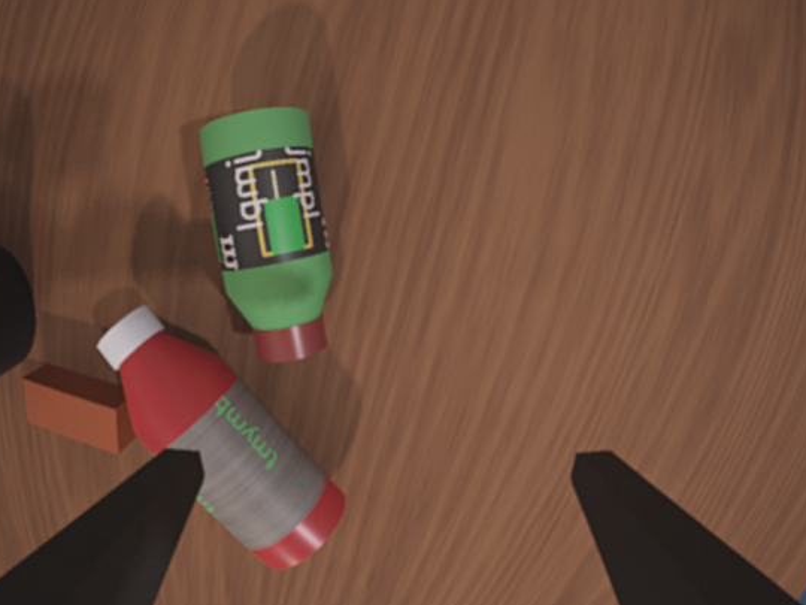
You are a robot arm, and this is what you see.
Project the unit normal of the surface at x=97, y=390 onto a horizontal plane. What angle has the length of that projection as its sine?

About 90°.

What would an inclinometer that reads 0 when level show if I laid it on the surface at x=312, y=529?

About 40°.

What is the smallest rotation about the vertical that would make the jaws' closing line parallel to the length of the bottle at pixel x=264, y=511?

About 53°.

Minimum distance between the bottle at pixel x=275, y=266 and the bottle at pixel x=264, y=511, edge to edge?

About 1.6 centimeters.

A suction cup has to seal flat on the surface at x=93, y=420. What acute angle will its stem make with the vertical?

About 0°.

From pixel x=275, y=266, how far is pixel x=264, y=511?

About 10.1 centimeters.

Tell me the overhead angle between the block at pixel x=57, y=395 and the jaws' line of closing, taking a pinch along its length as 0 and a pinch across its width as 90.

About 12°.

